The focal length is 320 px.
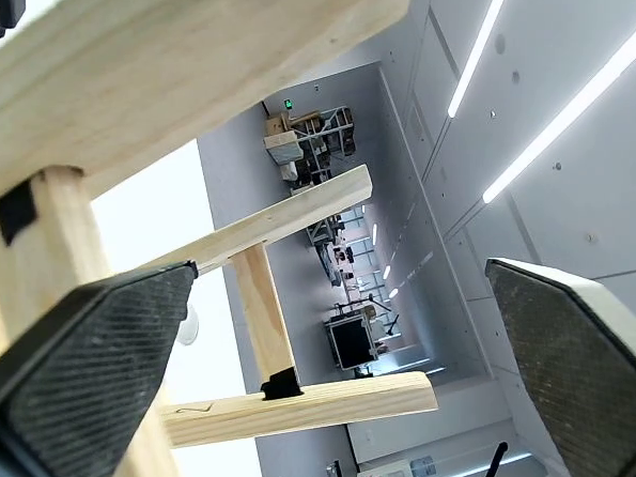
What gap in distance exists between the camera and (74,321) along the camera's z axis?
0.191 feet

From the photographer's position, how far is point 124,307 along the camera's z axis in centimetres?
7.0

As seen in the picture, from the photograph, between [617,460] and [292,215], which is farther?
[292,215]

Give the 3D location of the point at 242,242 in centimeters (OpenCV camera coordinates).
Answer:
(-5.1, 0.3, 22.1)

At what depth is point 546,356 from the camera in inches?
2.78

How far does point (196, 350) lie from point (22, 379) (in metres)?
0.39

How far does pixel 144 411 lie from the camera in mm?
76

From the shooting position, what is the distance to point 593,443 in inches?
2.27

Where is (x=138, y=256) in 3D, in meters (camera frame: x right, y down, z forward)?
(-0.191, 0.019, 0.356)

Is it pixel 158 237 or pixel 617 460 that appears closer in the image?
pixel 617 460

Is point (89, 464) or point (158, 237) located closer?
point (89, 464)

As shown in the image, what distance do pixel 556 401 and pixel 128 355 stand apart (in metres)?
0.09

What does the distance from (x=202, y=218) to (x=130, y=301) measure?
0.50 m

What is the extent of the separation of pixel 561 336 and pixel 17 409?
98 mm

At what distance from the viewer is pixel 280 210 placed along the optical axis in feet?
0.73

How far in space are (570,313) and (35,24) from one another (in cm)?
13.6

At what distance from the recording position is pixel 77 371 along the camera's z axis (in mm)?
58

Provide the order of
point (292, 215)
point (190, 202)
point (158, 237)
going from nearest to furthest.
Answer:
point (292, 215)
point (158, 237)
point (190, 202)

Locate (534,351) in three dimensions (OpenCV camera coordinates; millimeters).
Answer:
(53, 27, 76)

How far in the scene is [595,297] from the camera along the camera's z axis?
61mm

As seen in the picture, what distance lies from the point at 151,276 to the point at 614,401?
9.9cm

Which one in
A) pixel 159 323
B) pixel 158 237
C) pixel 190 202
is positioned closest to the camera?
pixel 159 323

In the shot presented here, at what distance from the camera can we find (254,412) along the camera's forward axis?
206mm
